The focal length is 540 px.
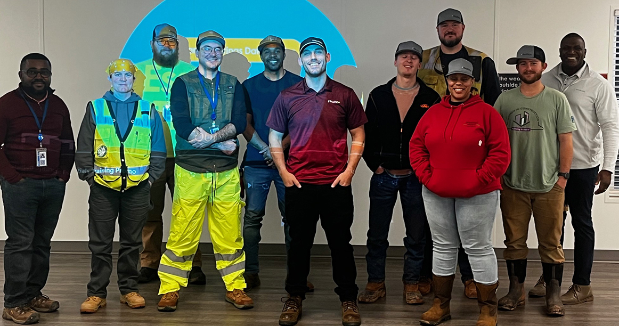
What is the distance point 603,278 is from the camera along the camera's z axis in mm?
4387

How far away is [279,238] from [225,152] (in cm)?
173

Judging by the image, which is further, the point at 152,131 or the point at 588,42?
the point at 588,42

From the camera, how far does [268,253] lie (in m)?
5.12

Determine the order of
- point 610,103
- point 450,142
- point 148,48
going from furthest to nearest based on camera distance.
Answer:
point 148,48 > point 610,103 > point 450,142

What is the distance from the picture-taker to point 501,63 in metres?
4.95

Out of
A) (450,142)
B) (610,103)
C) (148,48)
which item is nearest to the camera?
(450,142)

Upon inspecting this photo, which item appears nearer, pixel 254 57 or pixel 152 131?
pixel 152 131

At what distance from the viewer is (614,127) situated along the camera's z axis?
145 inches

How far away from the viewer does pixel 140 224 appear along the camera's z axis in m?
3.64

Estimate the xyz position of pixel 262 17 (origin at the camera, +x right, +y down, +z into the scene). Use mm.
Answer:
(-427, -1315, 4895)

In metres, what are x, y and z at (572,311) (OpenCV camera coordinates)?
(1.73, 0.98, 3.56)

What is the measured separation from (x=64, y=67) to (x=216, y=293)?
270 centimetres

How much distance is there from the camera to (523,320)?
3.35 meters

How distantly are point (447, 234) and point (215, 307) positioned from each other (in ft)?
5.26

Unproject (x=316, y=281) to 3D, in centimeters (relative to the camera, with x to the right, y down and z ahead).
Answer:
(6, 94, 429)

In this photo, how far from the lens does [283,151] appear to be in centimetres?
348

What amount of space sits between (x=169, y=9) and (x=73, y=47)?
0.98m

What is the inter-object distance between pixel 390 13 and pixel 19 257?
359cm

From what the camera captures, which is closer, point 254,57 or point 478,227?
point 478,227

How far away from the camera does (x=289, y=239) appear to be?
158 inches

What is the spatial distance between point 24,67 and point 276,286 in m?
2.30

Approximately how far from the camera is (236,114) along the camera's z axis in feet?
11.9
